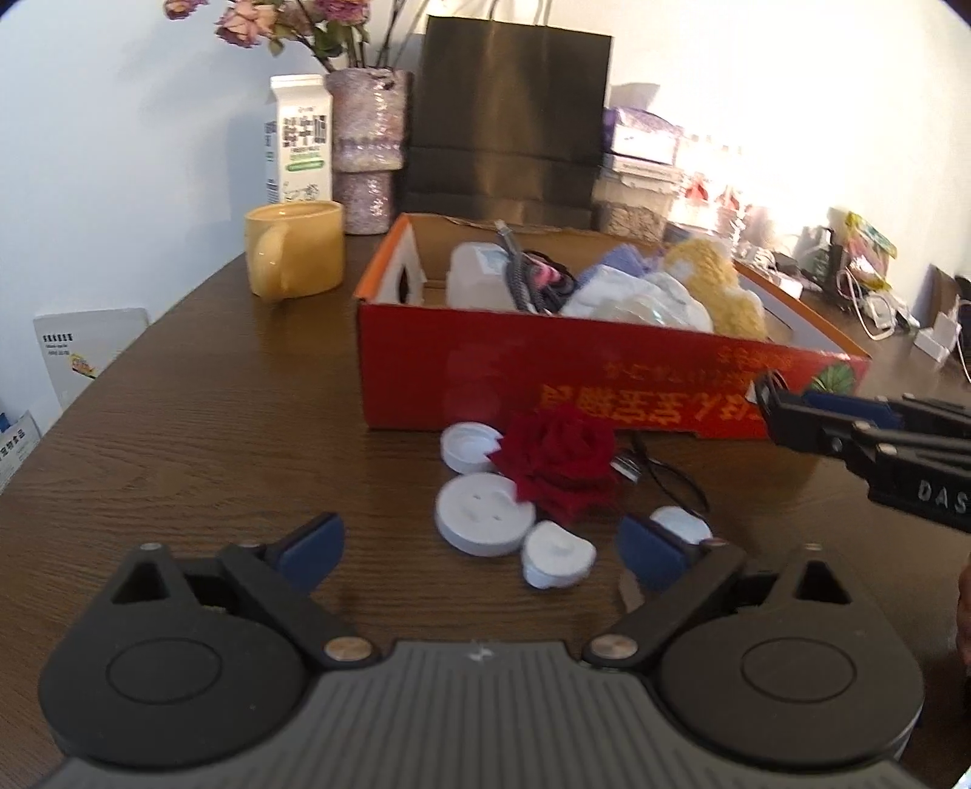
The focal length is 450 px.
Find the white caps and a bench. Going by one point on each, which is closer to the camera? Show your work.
White caps: pixel (486, 514), depth ≈ 18.3 cm
Bench: pixel (182, 425), depth ≈ 22.3 cm
Comparison: 18.3 < 22.3
Answer: white caps
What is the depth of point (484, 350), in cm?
20.7
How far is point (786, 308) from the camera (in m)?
0.320
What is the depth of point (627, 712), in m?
0.045
